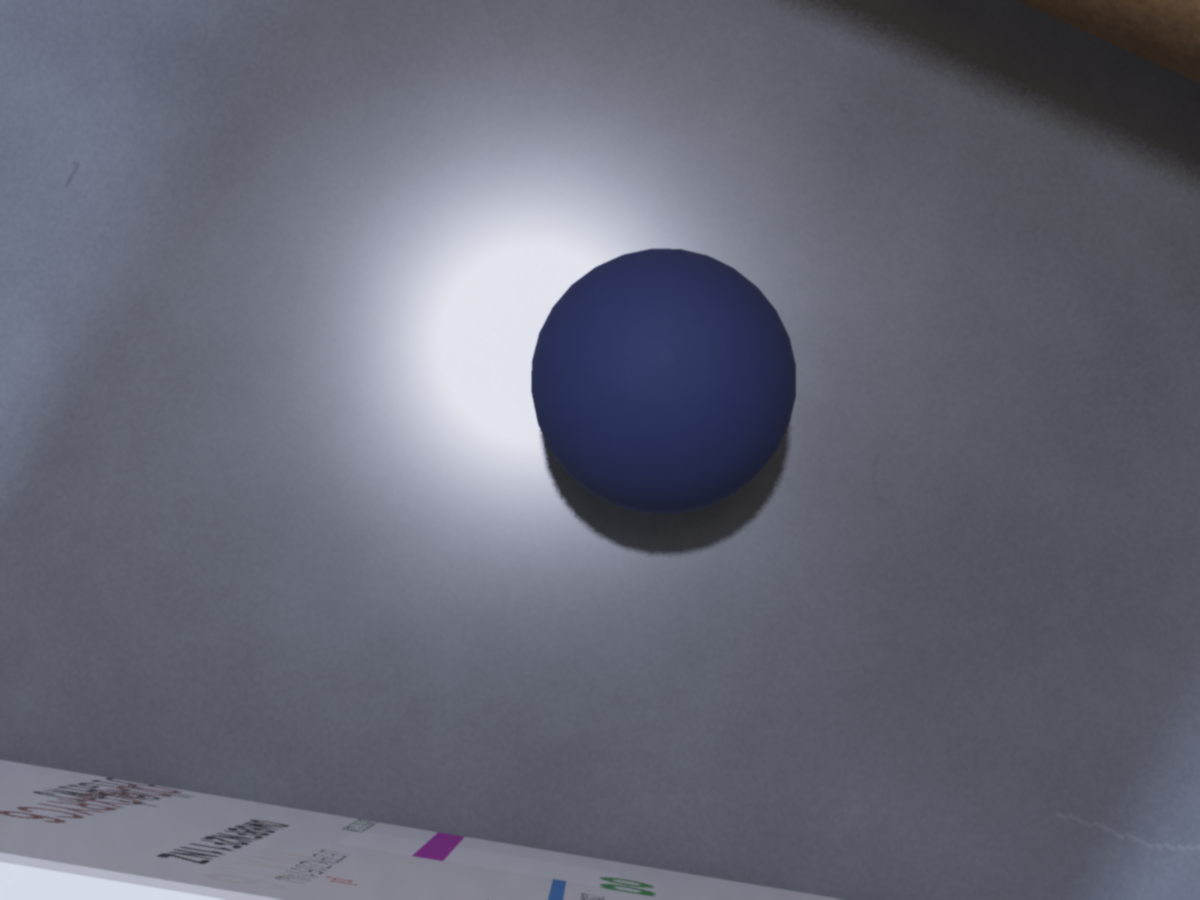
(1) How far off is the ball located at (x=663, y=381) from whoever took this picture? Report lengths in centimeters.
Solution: 24.0 centimeters
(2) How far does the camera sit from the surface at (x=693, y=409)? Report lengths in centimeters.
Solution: 24.0 centimeters
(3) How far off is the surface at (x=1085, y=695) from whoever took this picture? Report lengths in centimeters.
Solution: 27.3 centimeters
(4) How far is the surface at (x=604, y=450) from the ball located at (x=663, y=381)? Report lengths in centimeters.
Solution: 1.4 centimeters
